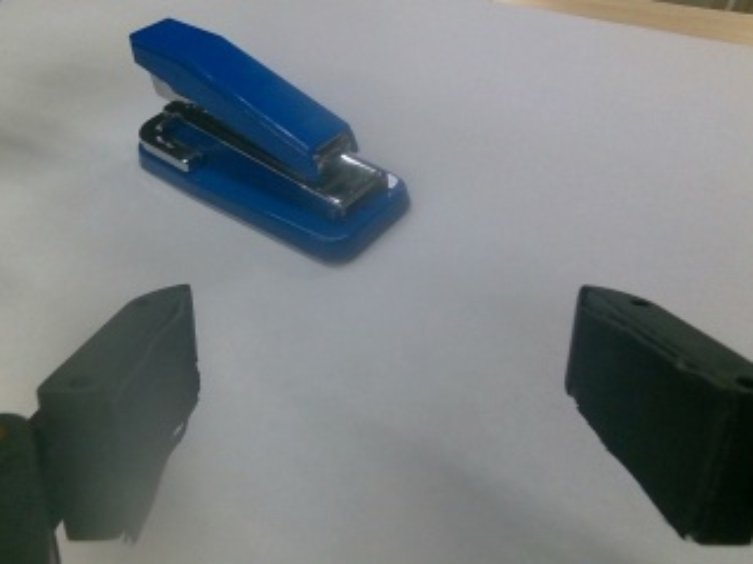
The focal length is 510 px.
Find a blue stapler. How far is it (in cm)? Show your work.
Position in the image: (243, 142)
Endpoints: (220, 208), (290, 85)
Size in pixels = sqrt((290 - 220)^2 + (208 - 85)^2) = 142 px
Real size ≈ 5.7 cm
Depth = focal length * real size / size in pixels = 510 * 5.7 / 142 = 20.5 cm
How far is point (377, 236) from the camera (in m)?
0.198
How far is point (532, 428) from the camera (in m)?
0.141
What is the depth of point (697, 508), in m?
0.068
